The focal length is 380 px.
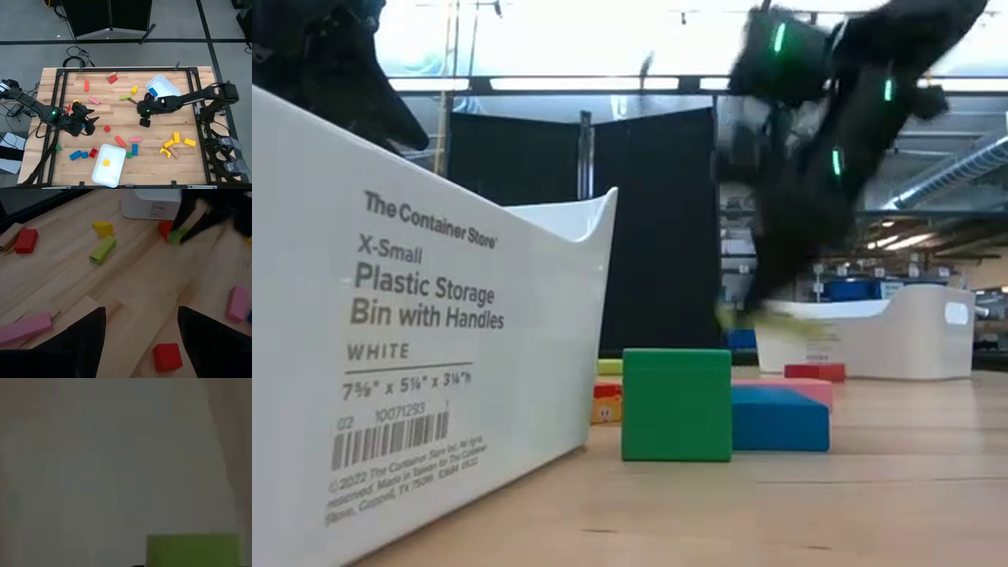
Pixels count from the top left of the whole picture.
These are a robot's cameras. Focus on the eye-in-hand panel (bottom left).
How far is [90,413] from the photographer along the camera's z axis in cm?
20.5

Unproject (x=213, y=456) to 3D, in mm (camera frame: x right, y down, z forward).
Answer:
(46, -8, 198)

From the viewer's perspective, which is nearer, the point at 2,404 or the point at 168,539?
the point at 168,539

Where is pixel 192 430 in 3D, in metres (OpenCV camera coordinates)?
(0.036, -0.022, 0.203)

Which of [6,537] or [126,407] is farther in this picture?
[126,407]

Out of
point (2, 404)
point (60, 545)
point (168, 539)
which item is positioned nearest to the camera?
point (168, 539)

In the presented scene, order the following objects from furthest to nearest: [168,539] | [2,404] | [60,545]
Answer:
[2,404] → [60,545] → [168,539]

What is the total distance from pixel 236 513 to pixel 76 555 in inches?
3.17

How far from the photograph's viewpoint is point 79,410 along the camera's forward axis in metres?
0.206

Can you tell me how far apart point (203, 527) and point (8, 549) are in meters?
0.092

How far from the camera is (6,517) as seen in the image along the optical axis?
0.598 ft

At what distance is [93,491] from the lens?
0.619 feet

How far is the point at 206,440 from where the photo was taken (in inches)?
7.93

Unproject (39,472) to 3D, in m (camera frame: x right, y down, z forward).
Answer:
(-0.042, 0.001, 0.191)

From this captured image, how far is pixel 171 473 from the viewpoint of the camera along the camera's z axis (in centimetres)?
19.3

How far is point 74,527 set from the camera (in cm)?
18.1

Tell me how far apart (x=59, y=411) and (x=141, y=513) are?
69mm

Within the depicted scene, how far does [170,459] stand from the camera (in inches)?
7.74

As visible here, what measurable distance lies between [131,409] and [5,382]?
0.068 meters

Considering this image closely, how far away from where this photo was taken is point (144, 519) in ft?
0.602

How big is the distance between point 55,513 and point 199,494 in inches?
2.80

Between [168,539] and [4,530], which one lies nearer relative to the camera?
[168,539]
